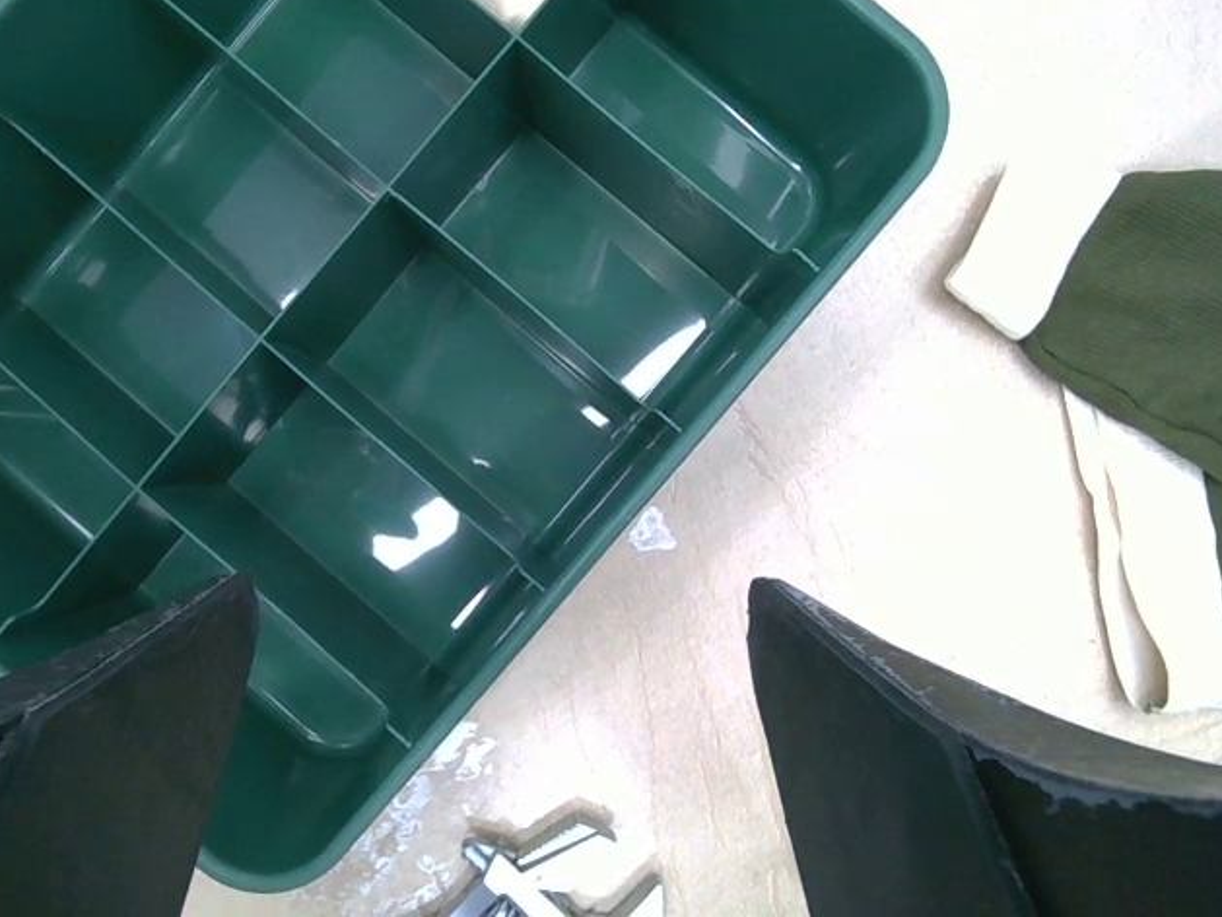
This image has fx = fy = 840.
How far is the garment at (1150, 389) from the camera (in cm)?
30.7
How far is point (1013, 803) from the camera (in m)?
0.07
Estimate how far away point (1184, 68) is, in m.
0.31
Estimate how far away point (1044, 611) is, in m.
0.31
